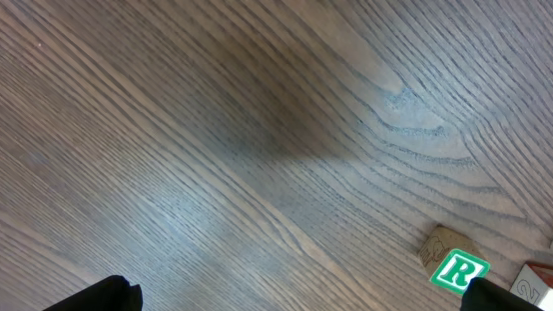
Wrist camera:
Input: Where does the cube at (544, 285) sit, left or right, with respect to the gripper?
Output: right
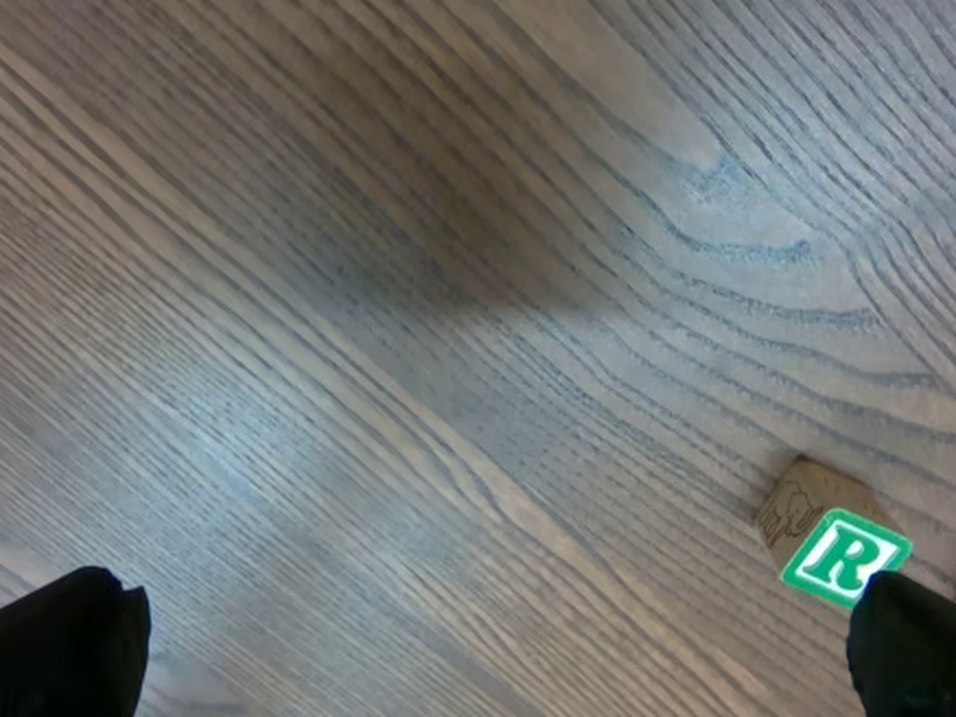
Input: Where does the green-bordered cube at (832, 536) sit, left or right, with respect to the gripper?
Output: right
